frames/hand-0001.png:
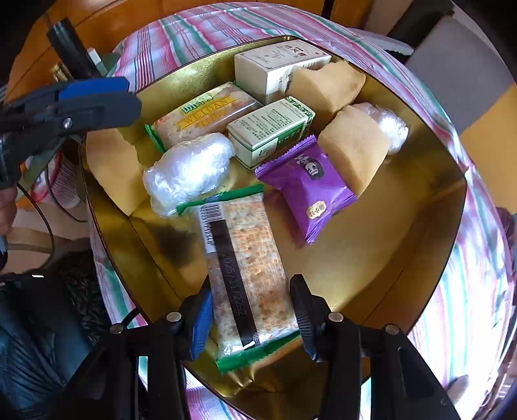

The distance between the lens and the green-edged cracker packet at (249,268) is four inches.
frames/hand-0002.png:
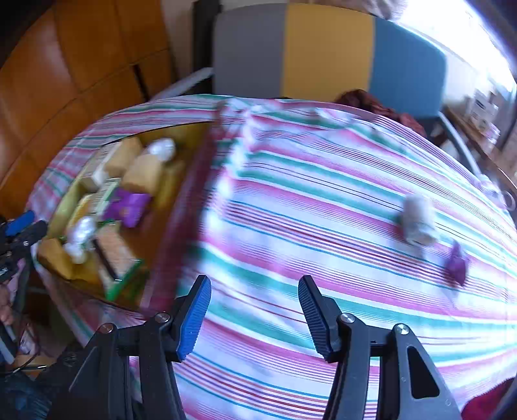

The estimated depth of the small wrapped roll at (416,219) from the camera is seven inches.
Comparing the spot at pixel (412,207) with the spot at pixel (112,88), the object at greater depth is the spot at pixel (112,88).
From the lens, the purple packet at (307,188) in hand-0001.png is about five inches away.
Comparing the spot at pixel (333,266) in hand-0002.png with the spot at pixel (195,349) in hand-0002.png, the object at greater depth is the spot at pixel (333,266) in hand-0002.png.
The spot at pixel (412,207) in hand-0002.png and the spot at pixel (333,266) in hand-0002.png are six inches apart.
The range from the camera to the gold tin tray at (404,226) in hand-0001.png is six inches.
